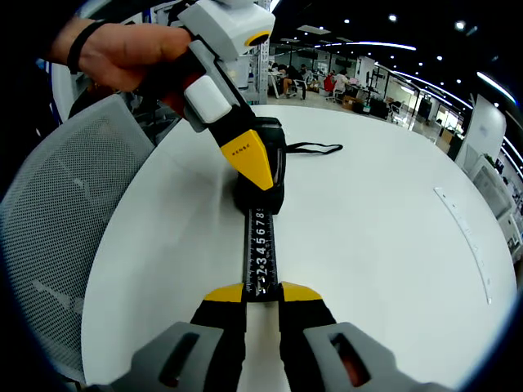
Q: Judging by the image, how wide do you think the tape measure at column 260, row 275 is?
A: 2.4 cm
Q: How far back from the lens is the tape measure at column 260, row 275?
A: 11.8 cm
